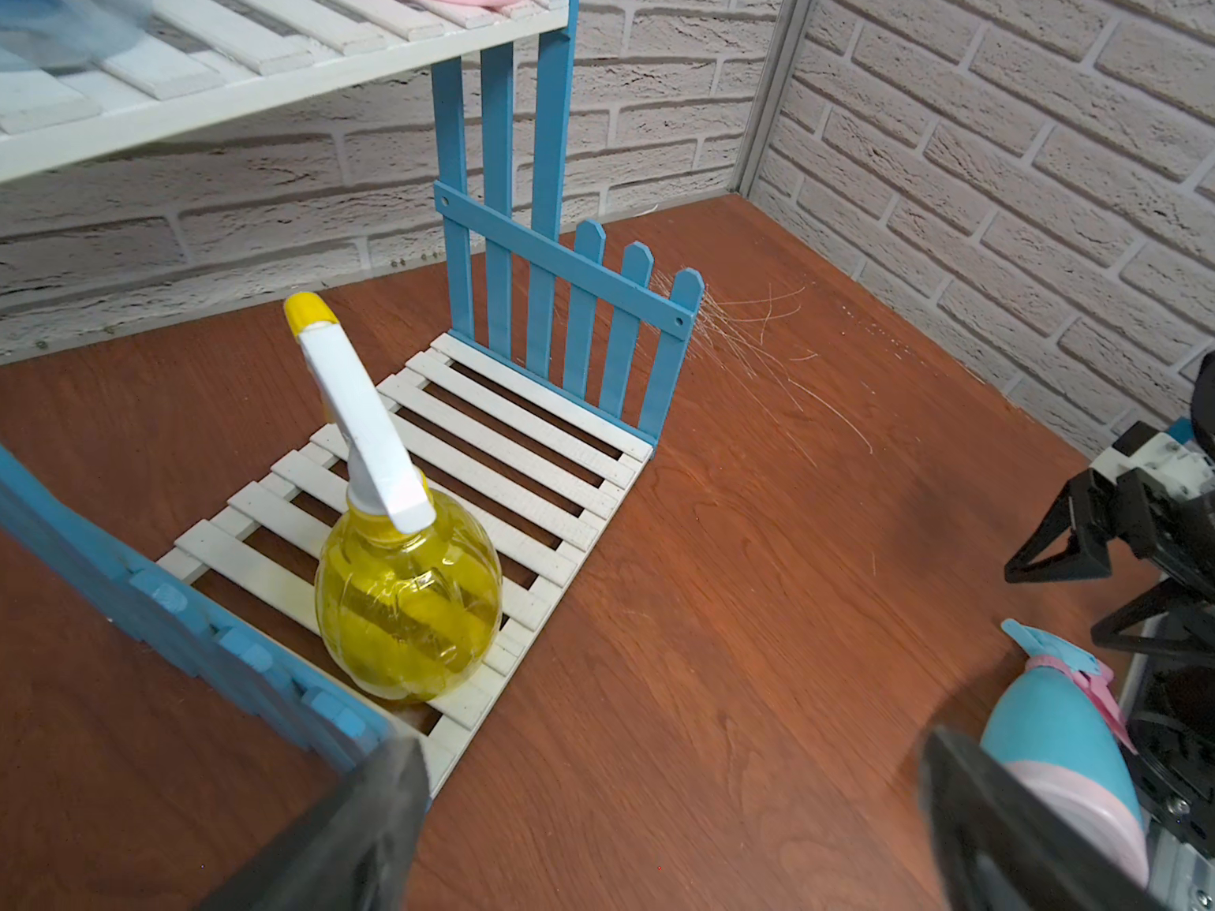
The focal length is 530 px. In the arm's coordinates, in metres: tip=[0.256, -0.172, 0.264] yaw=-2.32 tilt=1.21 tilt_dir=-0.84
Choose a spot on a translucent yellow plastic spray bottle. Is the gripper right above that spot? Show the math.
Translucent yellow plastic spray bottle: at (408, 573)
Where the gripper would land: (574, 892)
Gap right in the image ≈ -0.094 m
Gap up in the image ≈ 0.093 m
Image right, in the arm's axes = (cos(yaw), sin(yaw)) = (cos(-2.32), sin(-2.32)) = (-0.681, -0.732)
Image up, in the arm's axes = (-sin(yaw), cos(yaw)) = (0.732, -0.681)
Move = gap right × image right + gap up × image up = -0.094 × (-0.681, -0.732) + 0.093 × (0.732, -0.681) = (0.132, 0.005) m
Goal = tip + move = (0.256, -0.172) + (0.132, 0.005) = (0.388, -0.167) m
Distance to move = √(0.132² + 0.005²) = 0.132 m
Lined up (within 0.02 m)? 0.132 ≥ 0.02, so no
